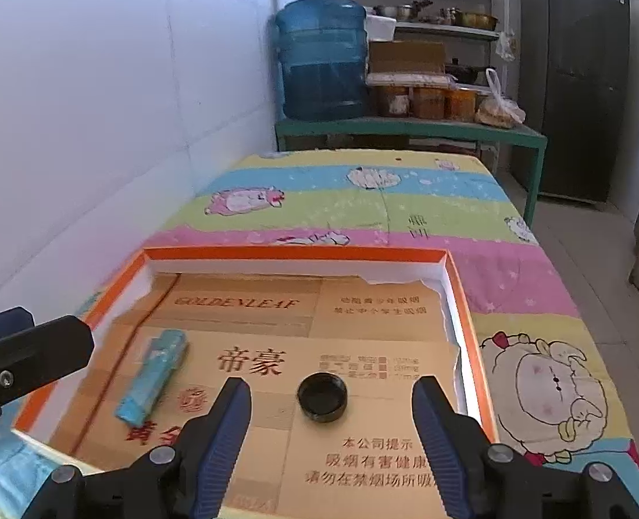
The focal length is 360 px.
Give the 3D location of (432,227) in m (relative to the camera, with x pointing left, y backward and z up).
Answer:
(-0.134, -0.412, 0.040)

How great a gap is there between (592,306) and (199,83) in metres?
1.363

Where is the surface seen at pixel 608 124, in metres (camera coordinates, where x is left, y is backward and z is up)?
(-1.648, -1.456, 0.838)

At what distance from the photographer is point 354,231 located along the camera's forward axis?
1.348ft

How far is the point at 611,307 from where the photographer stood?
99.0 cm

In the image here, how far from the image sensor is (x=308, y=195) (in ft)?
1.691

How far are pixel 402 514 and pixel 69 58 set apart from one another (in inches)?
19.49

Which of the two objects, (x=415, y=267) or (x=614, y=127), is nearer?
(x=415, y=267)

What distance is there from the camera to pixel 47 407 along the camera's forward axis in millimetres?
192

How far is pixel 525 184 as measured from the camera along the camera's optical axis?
192.6cm

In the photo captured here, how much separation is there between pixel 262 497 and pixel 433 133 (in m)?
0.996

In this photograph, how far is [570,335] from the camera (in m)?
0.244

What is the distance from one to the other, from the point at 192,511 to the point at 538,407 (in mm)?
225

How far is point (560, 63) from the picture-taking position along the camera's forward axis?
1373mm

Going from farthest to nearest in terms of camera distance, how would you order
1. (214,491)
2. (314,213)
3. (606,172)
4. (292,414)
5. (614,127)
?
(606,172), (614,127), (314,213), (292,414), (214,491)

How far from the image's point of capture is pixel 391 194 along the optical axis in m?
0.507

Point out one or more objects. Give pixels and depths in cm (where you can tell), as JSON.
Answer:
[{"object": "blue water jug", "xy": [321, 57]}, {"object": "cartoon-print tablecloth", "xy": [367, 202], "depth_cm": 48.4}, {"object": "dark refrigerator", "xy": [574, 78], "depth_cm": 139.0}, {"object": "green bench", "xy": [410, 126], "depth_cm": 95.2}]
